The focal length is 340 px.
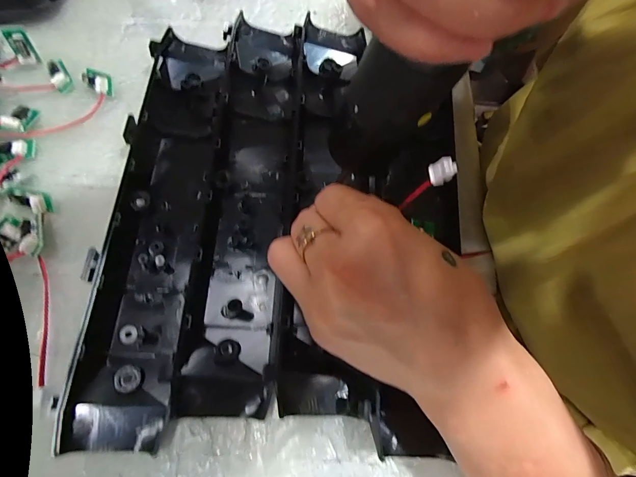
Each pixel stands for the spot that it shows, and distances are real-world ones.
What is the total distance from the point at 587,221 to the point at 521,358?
0.225 ft

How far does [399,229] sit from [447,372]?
0.199 ft

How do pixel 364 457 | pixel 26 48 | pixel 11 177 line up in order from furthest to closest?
pixel 26 48, pixel 11 177, pixel 364 457

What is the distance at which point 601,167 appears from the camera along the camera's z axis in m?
0.15

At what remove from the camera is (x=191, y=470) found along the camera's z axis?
0.589 ft

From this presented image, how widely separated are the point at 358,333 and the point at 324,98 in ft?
0.66

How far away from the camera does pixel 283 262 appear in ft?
0.52

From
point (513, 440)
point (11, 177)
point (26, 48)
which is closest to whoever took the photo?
point (513, 440)

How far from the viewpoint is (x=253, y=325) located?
7.97 inches

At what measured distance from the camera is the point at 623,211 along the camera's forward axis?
13.8 centimetres

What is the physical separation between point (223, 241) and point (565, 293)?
0.20 meters

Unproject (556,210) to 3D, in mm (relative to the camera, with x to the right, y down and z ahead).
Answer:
(122, -14, 177)

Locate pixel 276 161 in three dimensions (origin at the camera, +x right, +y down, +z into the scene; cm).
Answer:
(-2.9, -5.4, 24.2)

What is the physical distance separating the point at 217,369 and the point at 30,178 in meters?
0.18

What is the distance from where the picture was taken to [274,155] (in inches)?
9.57

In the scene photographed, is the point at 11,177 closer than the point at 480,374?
No

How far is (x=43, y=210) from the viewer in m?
0.22

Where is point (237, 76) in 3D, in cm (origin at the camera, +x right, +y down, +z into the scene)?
(-6.0, -12.2, 25.9)

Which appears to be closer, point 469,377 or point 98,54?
point 469,377

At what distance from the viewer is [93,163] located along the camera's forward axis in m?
0.24

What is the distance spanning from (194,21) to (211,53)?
0.160ft

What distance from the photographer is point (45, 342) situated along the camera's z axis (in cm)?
19.9

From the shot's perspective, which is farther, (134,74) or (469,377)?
(134,74)
